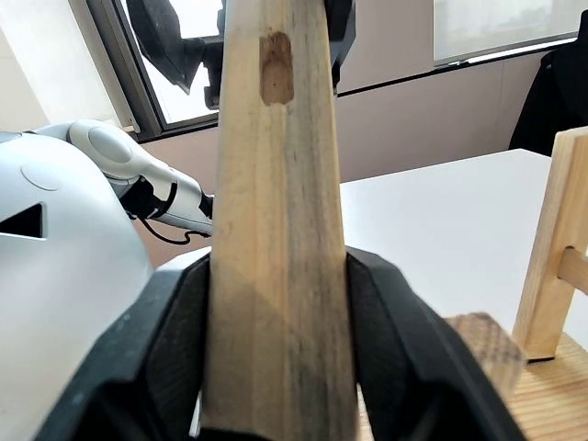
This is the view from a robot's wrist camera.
Need depth of the surface at (322, 39) from the camera. Give it in cm. No need to be exact. Tell me briefly. About 10 cm.
Need depth of the surface at (206, 264) from the camera. Give it in cm. No need to be exact. Tell me briefly. About 8 cm.
Need depth of the surface at (248, 348) from the camera. Give it in cm. No need to be exact. Tell me briefly. About 8 cm.
Need depth of the surface at (223, 87) from the camera. Give it in cm. No need to be exact. Tell me briefly. About 10 cm.
